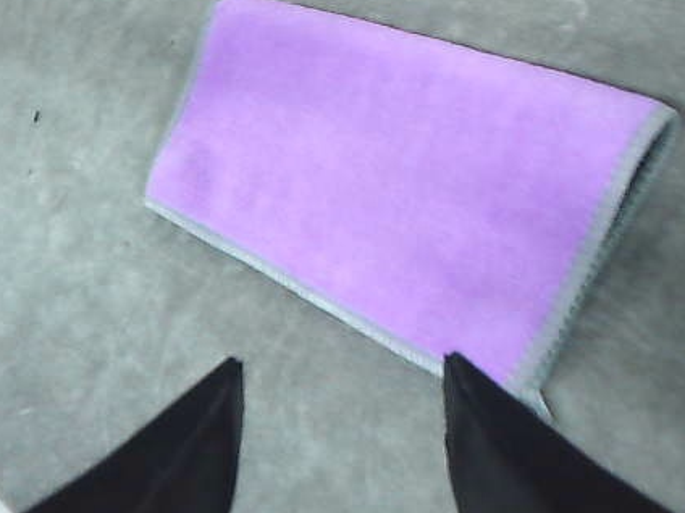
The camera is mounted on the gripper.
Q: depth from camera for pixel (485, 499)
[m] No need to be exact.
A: 0.10 meters
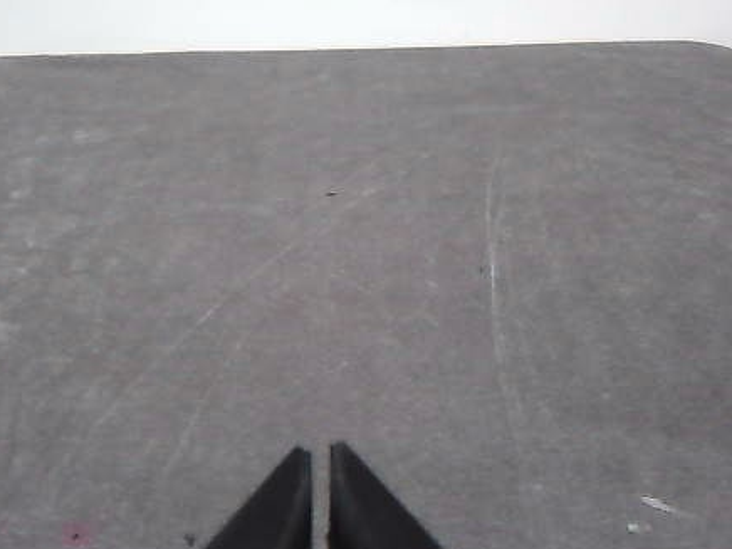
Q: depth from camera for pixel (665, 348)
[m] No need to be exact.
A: 0.34 meters
